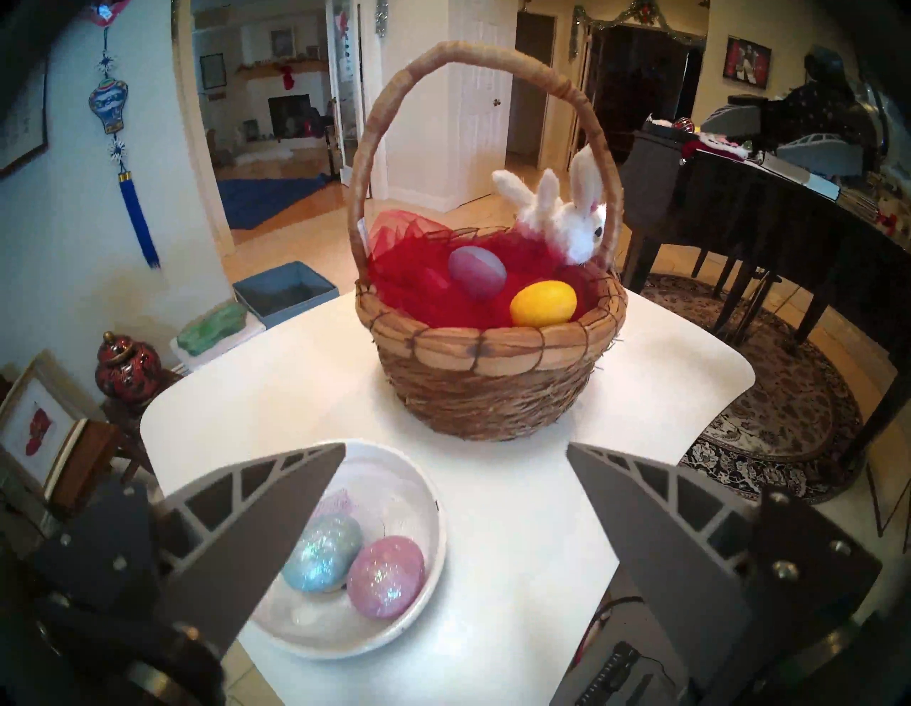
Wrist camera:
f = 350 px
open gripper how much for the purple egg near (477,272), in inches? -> 2.0in wide.
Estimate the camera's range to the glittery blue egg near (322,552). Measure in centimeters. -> It's roughly 18.7cm from the lens.
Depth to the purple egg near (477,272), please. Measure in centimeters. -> The purple egg near (477,272) sits about 27.0cm away.
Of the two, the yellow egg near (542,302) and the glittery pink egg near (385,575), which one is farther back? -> Farther: the yellow egg
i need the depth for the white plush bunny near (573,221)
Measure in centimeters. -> About 30.8cm from the camera.
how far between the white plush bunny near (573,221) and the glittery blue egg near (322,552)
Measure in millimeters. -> They're about 323mm apart.
